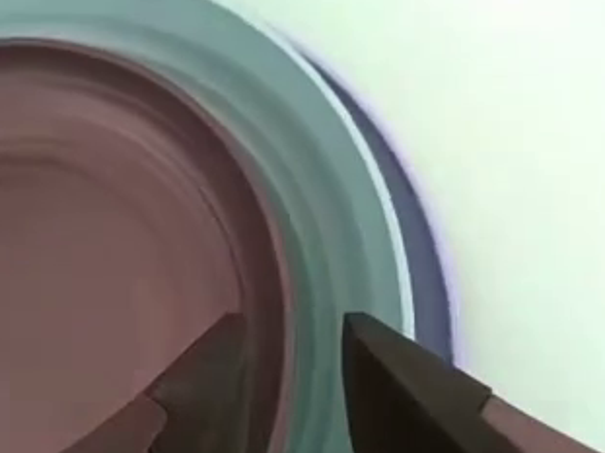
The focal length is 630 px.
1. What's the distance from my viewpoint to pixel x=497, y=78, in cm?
23.2
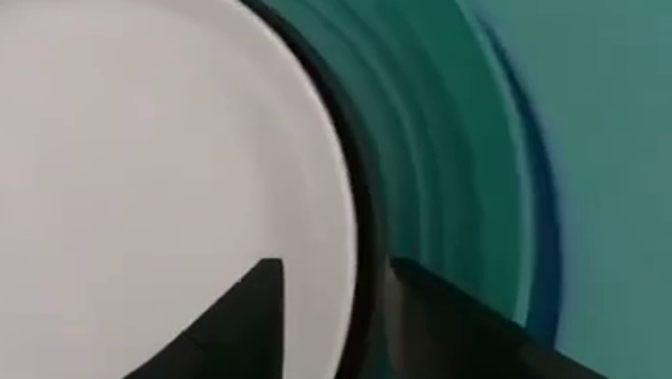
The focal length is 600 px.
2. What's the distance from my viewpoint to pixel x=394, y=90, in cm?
17.4
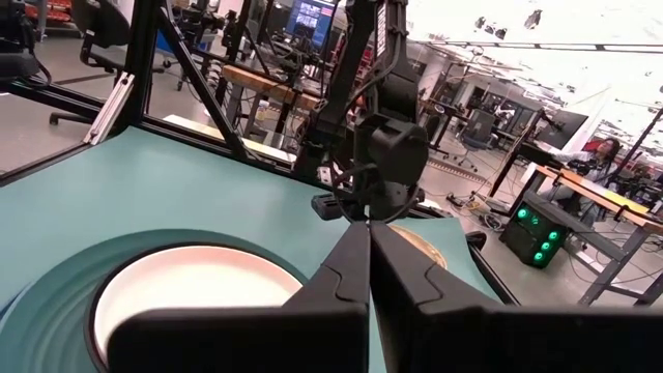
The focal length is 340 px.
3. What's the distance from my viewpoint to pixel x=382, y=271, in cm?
8.0
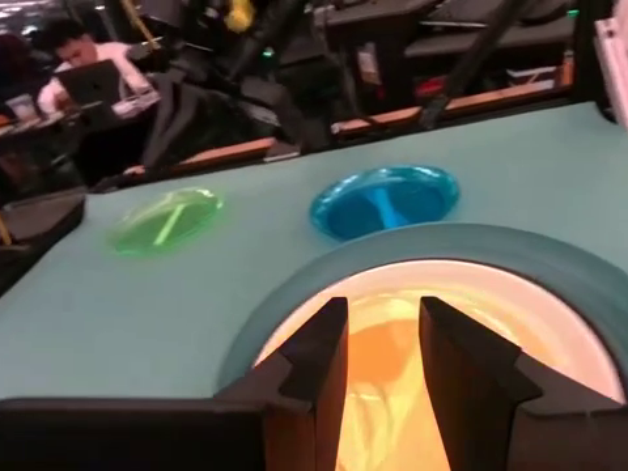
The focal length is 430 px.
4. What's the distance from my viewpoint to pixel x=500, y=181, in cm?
44.3
